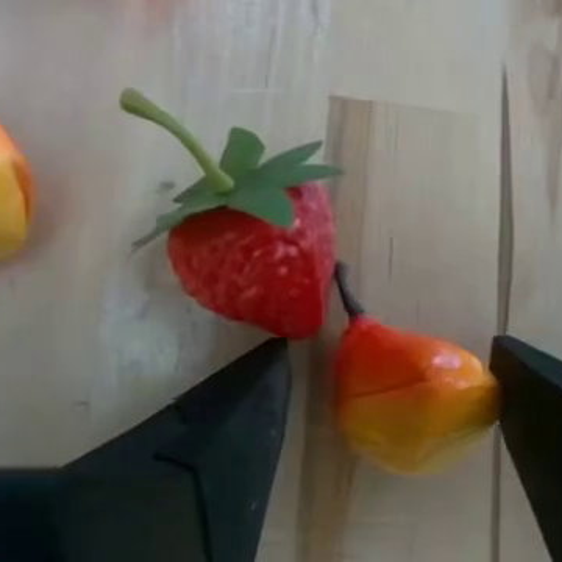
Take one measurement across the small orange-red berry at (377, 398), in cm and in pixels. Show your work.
True size ≈ 2.5 cm
Edges: (347, 442), (422, 334)
Size in pixels = √((422 - 347)² + (442 - 334)²) = 131 px
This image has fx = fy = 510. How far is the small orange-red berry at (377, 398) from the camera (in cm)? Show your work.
Depth = focal length · true size / size in pixels = 510 · 2.5 / 131 = 9.7 cm
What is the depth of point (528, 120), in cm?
12.6
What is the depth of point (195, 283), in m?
0.087
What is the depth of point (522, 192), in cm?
12.4
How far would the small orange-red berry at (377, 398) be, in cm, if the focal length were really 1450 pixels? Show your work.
Depth = focal length · true size / size in pixels = 1450 · 2.5 / 131 = 27.7 cm
